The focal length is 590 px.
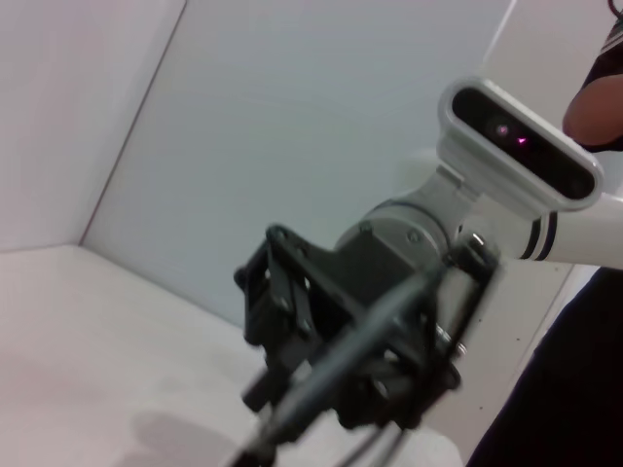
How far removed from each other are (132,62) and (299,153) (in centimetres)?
23.4

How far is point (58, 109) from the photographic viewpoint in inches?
24.95

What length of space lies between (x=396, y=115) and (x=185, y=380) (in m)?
0.42

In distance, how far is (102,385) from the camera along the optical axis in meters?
0.50

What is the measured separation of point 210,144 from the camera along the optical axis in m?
0.80

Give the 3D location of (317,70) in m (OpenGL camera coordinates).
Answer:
(0.016, 0.216, -0.771)

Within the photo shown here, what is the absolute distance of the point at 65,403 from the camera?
44.7 centimetres

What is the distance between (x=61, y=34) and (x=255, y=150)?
0.917 feet

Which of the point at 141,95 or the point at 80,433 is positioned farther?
the point at 141,95

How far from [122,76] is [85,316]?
0.30 meters

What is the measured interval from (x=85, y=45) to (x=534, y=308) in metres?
1.42

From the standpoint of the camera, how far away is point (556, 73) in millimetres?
1536

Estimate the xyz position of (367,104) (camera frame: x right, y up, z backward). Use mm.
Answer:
(80, 170, -765)

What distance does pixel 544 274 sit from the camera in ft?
5.49

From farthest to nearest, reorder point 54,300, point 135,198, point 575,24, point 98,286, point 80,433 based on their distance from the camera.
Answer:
point 575,24 > point 135,198 > point 98,286 > point 54,300 > point 80,433

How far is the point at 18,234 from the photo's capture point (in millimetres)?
672

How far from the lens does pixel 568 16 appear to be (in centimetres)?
150.8

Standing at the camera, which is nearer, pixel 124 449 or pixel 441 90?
pixel 124 449

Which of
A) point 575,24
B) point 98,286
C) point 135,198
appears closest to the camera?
point 98,286

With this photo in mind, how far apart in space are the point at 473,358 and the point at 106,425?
142.2 cm

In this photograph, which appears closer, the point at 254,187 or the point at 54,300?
the point at 54,300

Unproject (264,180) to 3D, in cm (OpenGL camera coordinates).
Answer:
(-5.5, 7.5, -79.0)

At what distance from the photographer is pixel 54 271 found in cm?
68.3
